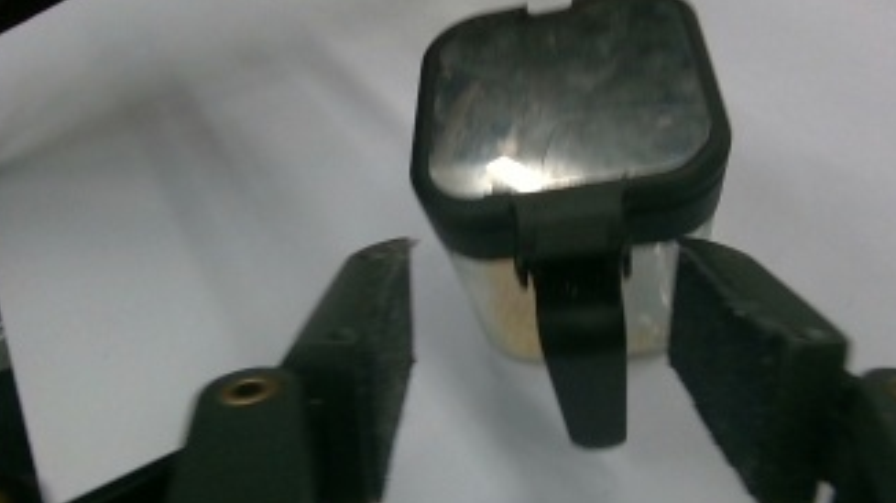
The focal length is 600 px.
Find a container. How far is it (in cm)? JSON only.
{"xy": [573, 138], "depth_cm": 13.6}
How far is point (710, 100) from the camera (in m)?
0.13
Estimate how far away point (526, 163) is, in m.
0.14
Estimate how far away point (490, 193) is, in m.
0.13
